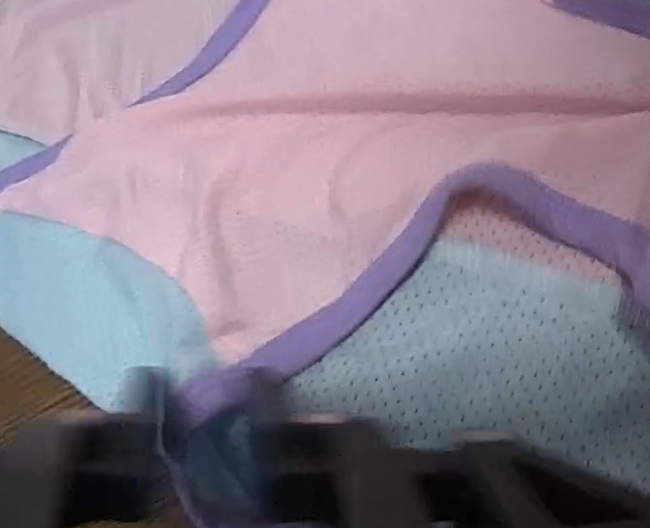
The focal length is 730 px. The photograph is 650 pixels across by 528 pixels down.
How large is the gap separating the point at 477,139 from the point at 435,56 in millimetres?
45

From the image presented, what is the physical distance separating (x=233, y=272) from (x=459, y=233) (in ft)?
0.214

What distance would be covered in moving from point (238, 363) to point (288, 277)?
2.9 cm

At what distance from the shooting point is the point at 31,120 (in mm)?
317

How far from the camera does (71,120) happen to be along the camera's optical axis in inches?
11.93

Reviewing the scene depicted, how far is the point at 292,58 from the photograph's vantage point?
0.266 metres

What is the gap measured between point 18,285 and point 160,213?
60 mm

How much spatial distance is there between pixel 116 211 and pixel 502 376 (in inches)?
5.79

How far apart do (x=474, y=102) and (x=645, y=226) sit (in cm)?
7.1

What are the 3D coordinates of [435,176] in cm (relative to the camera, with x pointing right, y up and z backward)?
(3.2, 2.4, -20.4)

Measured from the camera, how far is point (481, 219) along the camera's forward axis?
190mm

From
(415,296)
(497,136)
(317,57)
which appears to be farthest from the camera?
(317,57)

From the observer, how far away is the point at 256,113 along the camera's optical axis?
0.253m

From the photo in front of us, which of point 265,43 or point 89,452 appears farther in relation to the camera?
point 265,43

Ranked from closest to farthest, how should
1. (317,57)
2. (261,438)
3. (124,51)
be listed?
(261,438) < (317,57) < (124,51)

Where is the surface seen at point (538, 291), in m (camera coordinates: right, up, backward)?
(0.052, -0.007, -0.172)

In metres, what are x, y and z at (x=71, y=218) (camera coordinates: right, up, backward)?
(-0.092, 0.016, -0.254)

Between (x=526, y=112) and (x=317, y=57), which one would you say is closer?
(x=526, y=112)

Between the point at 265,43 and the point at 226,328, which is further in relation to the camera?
the point at 265,43

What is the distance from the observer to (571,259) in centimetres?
17.3

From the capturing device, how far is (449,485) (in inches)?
3.93

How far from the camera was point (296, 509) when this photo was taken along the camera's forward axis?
0.366ft

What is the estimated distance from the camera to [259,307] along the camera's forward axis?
7.79 inches
